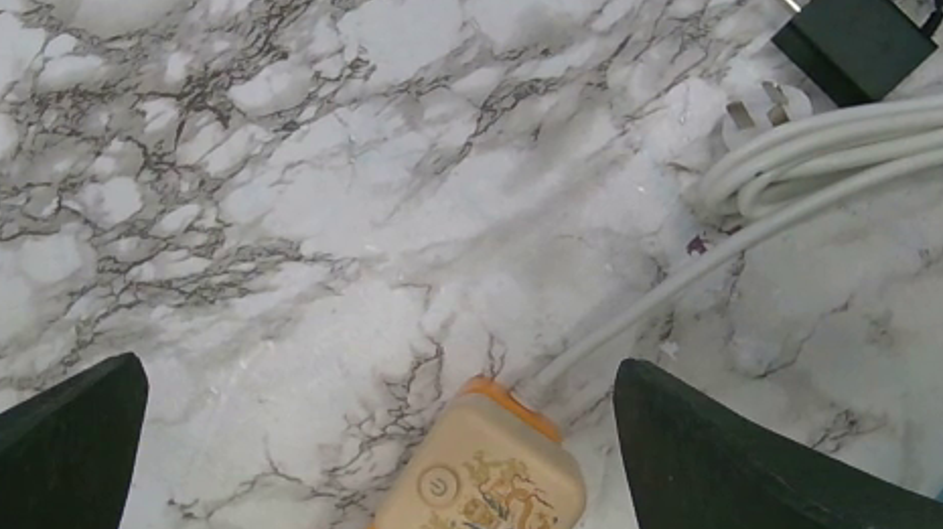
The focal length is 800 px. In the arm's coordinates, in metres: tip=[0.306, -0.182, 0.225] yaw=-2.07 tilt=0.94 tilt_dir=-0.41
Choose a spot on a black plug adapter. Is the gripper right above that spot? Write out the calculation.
Black plug adapter: at (856, 45)
Spot straight below the gripper: (457, 343)
Offset right in the image ≈ 0.161 m
Offset up in the image ≈ 0.118 m
Image right, in the arm's axes = (cos(yaw), sin(yaw)) = (cos(-2.07), sin(-2.07)) = (-0.479, -0.878)
Image up, in the arm's axes = (-sin(yaw), cos(yaw)) = (0.878, -0.479)
Move = offset right * image right + offset up * image up = 0.161 * (-0.479, -0.878) + 0.118 * (0.878, -0.479) = (0.026, -0.198) m
New position = tip + move = (0.306, -0.182) + (0.026, -0.198) = (0.332, -0.380) m
Distance to move = sqrt(0.026^2 + (-0.198)^2) = 0.200 m
Lined up (within 0.02 m)? 0.200 >= 0.02, so no
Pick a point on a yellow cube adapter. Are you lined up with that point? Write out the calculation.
Yellow cube adapter: at (485, 501)
Spot straight below the gripper: (457, 343)
Offset right in the image ≈ 0.015 m
Offset up in the image ≈ -0.051 m
Image right, in the arm's axes = (cos(yaw), sin(yaw)) = (cos(-2.07), sin(-2.07)) = (-0.479, -0.878)
Image up, in the arm's axes = (-sin(yaw), cos(yaw)) = (0.878, -0.479)
Move = offset right * image right + offset up * image up = 0.015 * (-0.479, -0.878) + (-0.051) * (0.878, -0.479) = (-0.052, 0.011) m
New position = tip + move = (0.306, -0.182) + (-0.052, 0.011) = (0.254, -0.171) m
Distance to move = sqrt((-0.052)^2 + 0.011^2) = 0.053 m
Lined up (within 0.02 m)? 0.053 >= 0.02, so no
